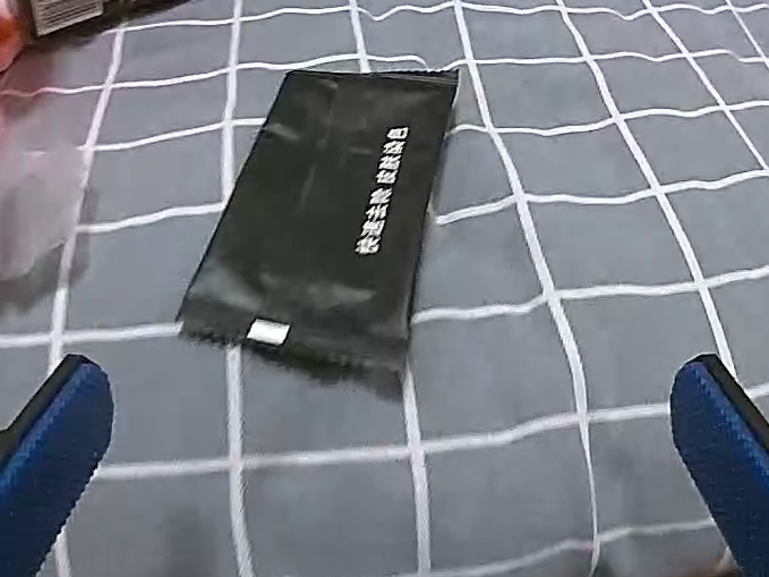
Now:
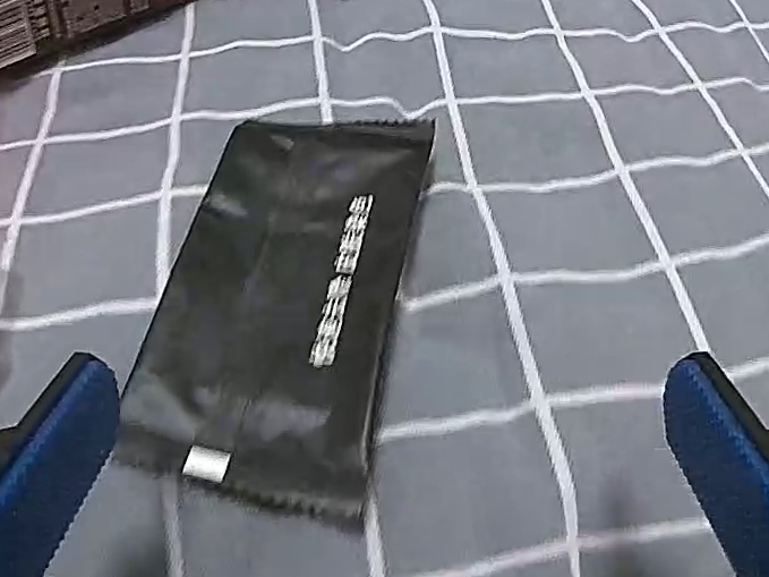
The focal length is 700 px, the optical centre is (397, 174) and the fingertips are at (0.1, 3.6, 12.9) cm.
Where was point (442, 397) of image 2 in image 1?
[467, 290]
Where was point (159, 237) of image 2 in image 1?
[223, 157]
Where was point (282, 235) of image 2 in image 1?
[330, 156]
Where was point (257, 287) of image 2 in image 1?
[310, 195]
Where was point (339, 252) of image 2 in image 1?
[380, 169]
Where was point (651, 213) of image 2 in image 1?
[644, 152]
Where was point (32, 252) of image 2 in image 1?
[106, 171]
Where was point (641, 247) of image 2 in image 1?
[636, 179]
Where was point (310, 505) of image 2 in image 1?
[358, 364]
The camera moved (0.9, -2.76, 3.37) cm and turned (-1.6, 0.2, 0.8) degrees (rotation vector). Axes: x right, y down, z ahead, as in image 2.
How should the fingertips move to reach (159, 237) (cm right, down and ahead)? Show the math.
Same point in image 1: (223, 157)
Lens distortion: small
Corrected for the turn = (223, 157) rotated by (1.6, -0.2, -0.8) degrees = (220, 140)
Shift in y = 140 − 237 = -97 px
Pixels from centre = 140 − 174 = -34 px
Depth = (focal length × move down − pixels from centre × move ahead) ÷ shift = (700 × (-2.76) − (-34) × 3.37) ÷ (-97) = (-1932 − (-114.58)) ÷ (-97) = -1817.42 ÷ (-97) = 18.7 cm
Right of the camera ≈ -6.7 cm
Down from the camera ≈ 1.8 cm
Offset = (right, down, depth) − fingertips = (-6.7, 1.8, 18.7) − (0.1, 3.6, 12.9) = (-6.8, -1.8, 5.8) cm
Would the fingertips close on that exact spot? no
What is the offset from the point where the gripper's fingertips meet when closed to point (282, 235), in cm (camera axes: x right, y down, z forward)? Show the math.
Same point in image 1: (330, 156)
Lens distortion: small
Corrected for the turn = (330, 156) rotated by (1.6, -0.2, -0.8) degrees = (327, 137)
Shift in y = 137 − 235 = -98 px
Pixels from centre = 137 − 174 = -37 px
Depth = (focal length × move down − pixels from centre × move ahead) ÷ shift = (700 × (-2.76) − (-37) × 3.37) ÷ (-98) = (-1932 − (-124.69)) ÷ (-98) = -1807.31 ÷ (-98) = 18.4 cm
Right of the camera = (x − centre x) × depth ÷ focal length = (282 − 397) × 18.4 ÷ 700 = -3.0 cm
Down from the camera = (y − centre y) × depth ÷ focal length = (235 − 174) × 18.4 ÷ 700 = 1.6 cm
Offset = (right, down, depth) − fingertips = (-3.0, 1.6, 18.4) − (0.1, 3.6, 12.9) = (-3.1, -2.0, 5.5) cm
Would the fingertips close on that exact spot? no
